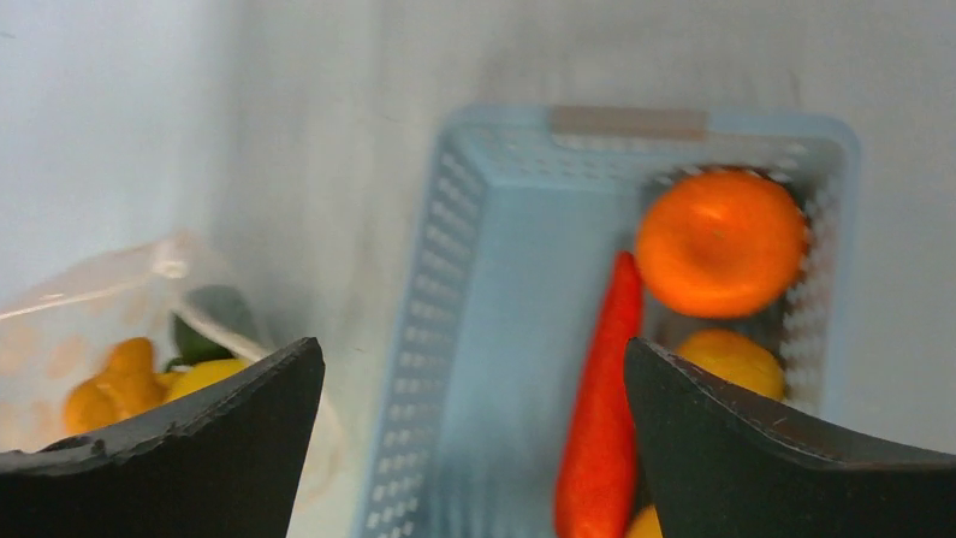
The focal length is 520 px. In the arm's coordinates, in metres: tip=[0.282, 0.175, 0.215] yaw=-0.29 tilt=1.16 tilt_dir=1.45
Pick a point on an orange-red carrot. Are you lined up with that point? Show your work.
Orange-red carrot: at (595, 486)
Spot straight below the gripper: (578, 386)
Error right in the picture ≈ 0.008 m
Error up in the picture ≈ -0.054 m
Picture right, in the arm's axes = (cos(yaw), sin(yaw)) = (cos(-0.29), sin(-0.29)) = (0.958, -0.286)
Picture up, in the arm's axes = (-sin(yaw), cos(yaw)) = (0.286, 0.958)
Move = error right * picture right + error up * picture up = 0.008 * (0.958, -0.286) + (-0.054) * (0.286, 0.958) = (-0.008, -0.054) m
Goal = tip + move = (0.282, 0.175) + (-0.008, -0.054) = (0.274, 0.121) m
Length of the move = sqrt((-0.008)^2 + (-0.054)^2) = 0.055 m
Lined up (within 0.02 m)? 0.055 >= 0.02, so no
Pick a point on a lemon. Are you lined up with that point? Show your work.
Lemon: at (716, 349)
Spot straight below the gripper: (578, 386)
Error right in the picture ≈ 0.074 m
Error up in the picture ≈ 0.015 m
Picture right, in the arm's axes = (cos(yaw), sin(yaw)) = (cos(-0.29), sin(-0.29)) = (0.958, -0.286)
Picture up, in the arm's axes = (-sin(yaw), cos(yaw)) = (0.286, 0.958)
Move = error right * picture right + error up * picture up = 0.074 * (0.958, -0.286) + 0.015 * (0.286, 0.958) = (0.075, -0.007) m
Goal = tip + move = (0.282, 0.175) + (0.075, -0.007) = (0.357, 0.168) m
Length of the move = sqrt(0.075^2 + (-0.007)^2) = 0.075 m
Lined up (within 0.02 m)? 0.075 >= 0.02, so no
